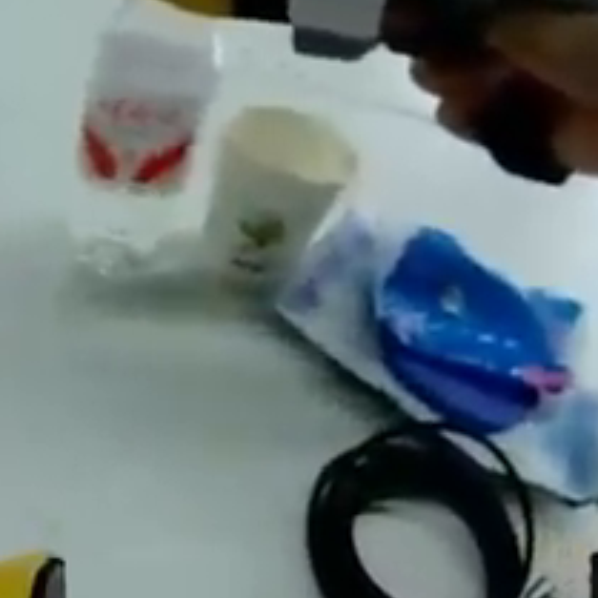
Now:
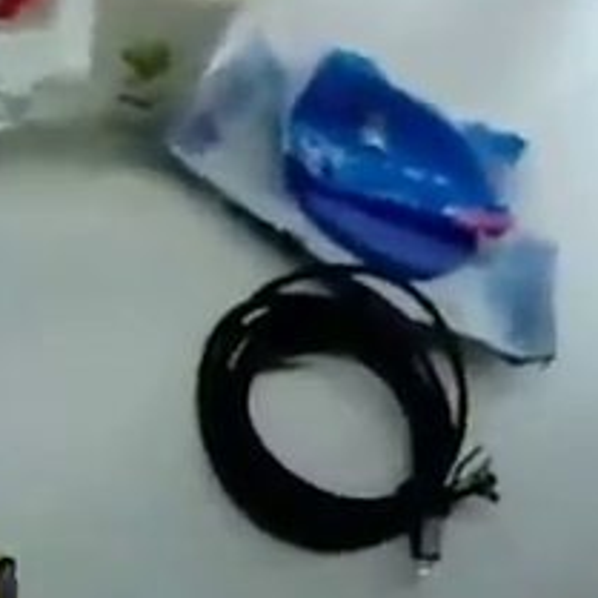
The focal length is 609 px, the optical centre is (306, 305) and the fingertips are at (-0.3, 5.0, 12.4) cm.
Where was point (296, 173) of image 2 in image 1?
[387, 337]
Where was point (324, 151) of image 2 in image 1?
[411, 318]
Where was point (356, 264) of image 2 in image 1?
[440, 421]
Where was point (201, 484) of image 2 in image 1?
out of view
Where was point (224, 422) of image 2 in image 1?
[331, 552]
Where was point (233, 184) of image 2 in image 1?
[333, 345]
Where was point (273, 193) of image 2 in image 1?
[367, 354]
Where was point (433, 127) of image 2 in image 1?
[503, 295]
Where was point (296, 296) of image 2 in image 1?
[391, 448]
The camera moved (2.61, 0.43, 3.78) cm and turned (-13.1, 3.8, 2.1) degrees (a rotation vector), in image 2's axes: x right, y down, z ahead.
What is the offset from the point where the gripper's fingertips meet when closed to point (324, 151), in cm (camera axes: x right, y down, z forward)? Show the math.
Same point in image 1: (411, 318)
Lens distortion: small
With the camera's turn undone = (411, 318) rotated by (13.1, -3.8, -2.1) degrees = (369, 174)
Parallax in x = 369 − 324 = 45 px
Pixels from centre = 369 − 306 = 63 px
Depth = (focal length × move right − pixels from centre × move ahead) ÷ parallax = (609 × 2.61 − 63 × 3.78) ÷ 45 = (1589.49 − 238.14) ÷ 45 = 1351.35 ÷ 45 = 30.0 cm
Right of the camera ≈ 0.9 cm
Down from the camera ≈ -7.8 cm
Offset = (right, down, depth) − fingertips = (0.9, -7.8, 30.0) − (-0.3, 5.0, 12.4) = (1.2, -12.8, 17.6) cm
Is that point where the fingertips would close? no
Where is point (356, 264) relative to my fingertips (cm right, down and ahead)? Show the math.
Same point in image 1: (440, 421)
Lens distortion: too large to triangulate
Depth by eye ≈ 25.7 cm
Right of the camera = (x − centre x) × depth ÷ focal length = (356 − 306) × 25.7 ÷ 609 = 2.1 cm
Down from the camera = (y − centre y) × depth ÷ focal length = (264 − 305) × 25.7 ÷ 609 = -1.7 cm
Offset = (right, down, depth) − fingertips = (2.1, -1.7, 25.7) − (-0.3, 5.0, 12.4) = (2.4, -6.7, 13.3) cm
Is that point where the fingertips would close? no
